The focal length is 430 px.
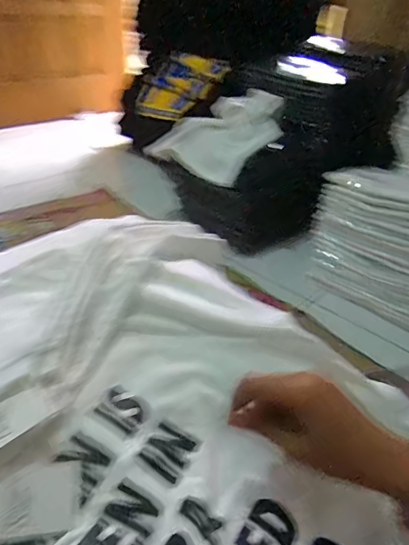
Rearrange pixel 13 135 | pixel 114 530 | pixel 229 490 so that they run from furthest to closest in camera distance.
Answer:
1. pixel 13 135
2. pixel 229 490
3. pixel 114 530

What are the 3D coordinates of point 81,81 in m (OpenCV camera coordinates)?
(-0.699, -1.089, 2.448)

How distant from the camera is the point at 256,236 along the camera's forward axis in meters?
1.25

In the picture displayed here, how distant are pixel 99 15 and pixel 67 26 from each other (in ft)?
0.60

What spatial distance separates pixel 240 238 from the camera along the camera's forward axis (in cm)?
127.2

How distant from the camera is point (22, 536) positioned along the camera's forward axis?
295 millimetres

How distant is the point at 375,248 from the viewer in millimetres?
1098

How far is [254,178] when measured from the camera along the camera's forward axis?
121.1 centimetres

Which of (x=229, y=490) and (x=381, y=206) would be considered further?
(x=381, y=206)

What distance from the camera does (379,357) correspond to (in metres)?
1.12

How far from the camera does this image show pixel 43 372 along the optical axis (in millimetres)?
348

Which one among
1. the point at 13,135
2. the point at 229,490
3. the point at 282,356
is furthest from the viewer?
the point at 13,135

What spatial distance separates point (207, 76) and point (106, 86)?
1031mm

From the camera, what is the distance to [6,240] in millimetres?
1330

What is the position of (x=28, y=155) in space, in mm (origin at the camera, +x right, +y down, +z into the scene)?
(-830, -550, 2026)

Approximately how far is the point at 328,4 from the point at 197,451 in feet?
6.05

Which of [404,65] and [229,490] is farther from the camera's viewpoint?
[404,65]

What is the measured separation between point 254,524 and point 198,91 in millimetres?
1728

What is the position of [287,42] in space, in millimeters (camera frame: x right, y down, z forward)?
(292, -804, 1498)

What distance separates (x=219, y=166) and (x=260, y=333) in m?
0.89

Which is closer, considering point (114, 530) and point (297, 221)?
point (114, 530)

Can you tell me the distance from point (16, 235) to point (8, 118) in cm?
130.5

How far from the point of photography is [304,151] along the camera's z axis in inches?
47.42
